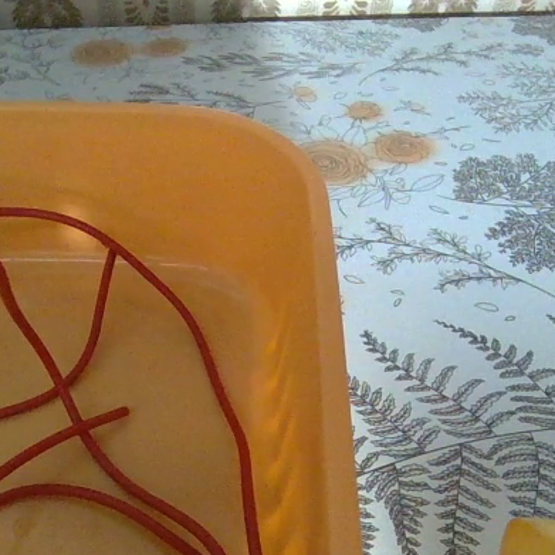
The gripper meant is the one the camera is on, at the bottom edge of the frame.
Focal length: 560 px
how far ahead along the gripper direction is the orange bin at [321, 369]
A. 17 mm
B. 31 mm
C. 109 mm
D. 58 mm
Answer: B.
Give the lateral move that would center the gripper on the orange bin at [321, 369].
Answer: 20 mm to the right
